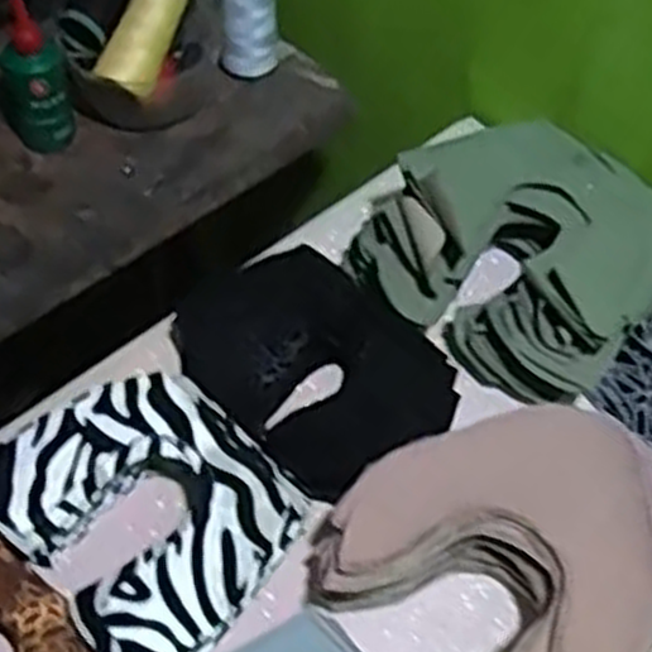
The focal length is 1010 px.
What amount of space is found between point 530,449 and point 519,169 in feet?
0.687

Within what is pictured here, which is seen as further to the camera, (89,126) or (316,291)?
(89,126)

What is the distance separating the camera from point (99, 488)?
1.821ft

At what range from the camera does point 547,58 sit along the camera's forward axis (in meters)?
0.720

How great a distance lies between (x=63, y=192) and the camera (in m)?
0.741

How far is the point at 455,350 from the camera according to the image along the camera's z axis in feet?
2.143

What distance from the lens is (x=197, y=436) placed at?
56.4cm

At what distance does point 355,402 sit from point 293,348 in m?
0.054

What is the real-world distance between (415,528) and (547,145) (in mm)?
299

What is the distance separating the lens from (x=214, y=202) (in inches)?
29.93

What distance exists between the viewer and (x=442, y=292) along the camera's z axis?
65.4 cm

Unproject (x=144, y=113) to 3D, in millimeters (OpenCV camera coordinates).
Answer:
(-134, -156, 769)

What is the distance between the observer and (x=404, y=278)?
0.653 metres

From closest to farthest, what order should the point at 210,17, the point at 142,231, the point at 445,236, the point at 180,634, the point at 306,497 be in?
1. the point at 180,634
2. the point at 306,497
3. the point at 445,236
4. the point at 142,231
5. the point at 210,17

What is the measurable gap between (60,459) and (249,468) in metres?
0.104

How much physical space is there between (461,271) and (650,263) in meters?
0.117

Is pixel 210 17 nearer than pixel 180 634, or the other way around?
pixel 180 634

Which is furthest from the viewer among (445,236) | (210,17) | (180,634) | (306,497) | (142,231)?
(210,17)

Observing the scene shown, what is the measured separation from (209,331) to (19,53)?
0.241 metres

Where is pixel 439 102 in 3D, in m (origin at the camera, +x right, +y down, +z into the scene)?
(0.088, -0.172, 0.806)

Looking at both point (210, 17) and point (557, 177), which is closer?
point (557, 177)

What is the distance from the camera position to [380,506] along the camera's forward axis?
1.747 feet

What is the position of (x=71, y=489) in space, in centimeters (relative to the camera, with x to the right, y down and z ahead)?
(-13.9, 8.9, 54.4)
